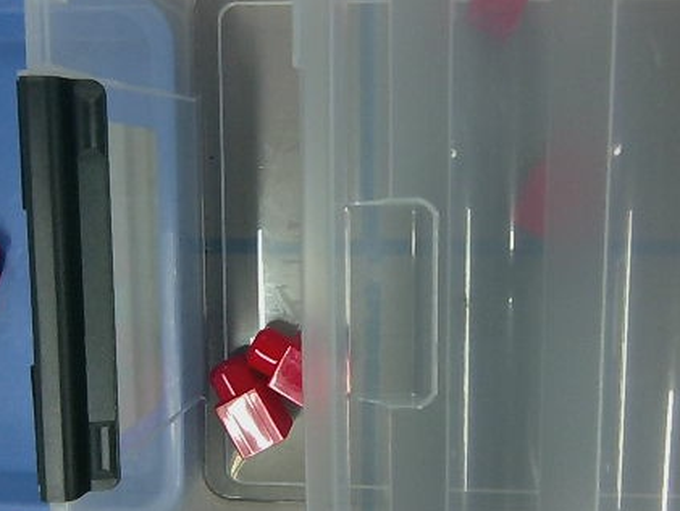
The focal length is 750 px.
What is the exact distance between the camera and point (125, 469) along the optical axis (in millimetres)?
341

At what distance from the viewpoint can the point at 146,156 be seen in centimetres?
39.0

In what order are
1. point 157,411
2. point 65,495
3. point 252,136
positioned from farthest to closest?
point 252,136 > point 157,411 > point 65,495

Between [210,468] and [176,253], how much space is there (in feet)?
0.490

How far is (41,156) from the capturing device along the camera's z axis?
0.997ft

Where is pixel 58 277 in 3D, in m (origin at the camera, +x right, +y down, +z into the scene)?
(-0.117, 0.009, 0.310)

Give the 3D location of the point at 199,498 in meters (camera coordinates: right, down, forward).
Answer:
(-0.094, 0.162, 0.493)

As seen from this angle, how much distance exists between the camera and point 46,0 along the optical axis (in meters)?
0.301

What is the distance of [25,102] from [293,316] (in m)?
0.226

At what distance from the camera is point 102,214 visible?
0.316 meters

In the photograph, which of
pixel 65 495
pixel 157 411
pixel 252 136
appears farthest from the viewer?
pixel 252 136

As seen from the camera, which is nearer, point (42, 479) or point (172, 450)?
point (42, 479)

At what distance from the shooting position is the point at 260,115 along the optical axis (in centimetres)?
46.6

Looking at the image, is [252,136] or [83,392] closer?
[83,392]

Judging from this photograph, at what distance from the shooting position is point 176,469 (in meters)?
0.463

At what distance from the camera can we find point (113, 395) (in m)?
0.323

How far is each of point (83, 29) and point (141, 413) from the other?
185 millimetres

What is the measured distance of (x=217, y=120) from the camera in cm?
46.8

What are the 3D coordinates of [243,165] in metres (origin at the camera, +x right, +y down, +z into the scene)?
(-0.061, -0.056, 0.470)

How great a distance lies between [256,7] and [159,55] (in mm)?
78

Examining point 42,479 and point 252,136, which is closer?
point 42,479

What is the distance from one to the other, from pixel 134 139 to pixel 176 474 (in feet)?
0.705

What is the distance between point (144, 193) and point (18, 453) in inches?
9.23
